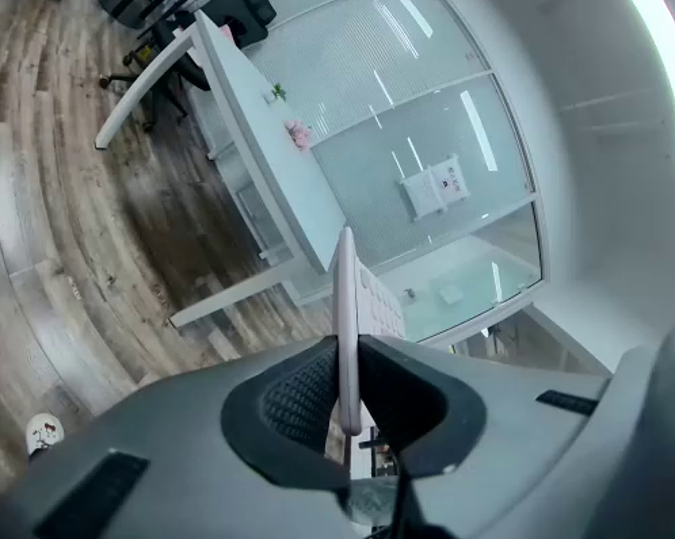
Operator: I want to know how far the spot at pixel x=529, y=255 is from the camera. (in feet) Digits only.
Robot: 5.8
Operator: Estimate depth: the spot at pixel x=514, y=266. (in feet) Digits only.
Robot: 6.2
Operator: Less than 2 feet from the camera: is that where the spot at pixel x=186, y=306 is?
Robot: No.
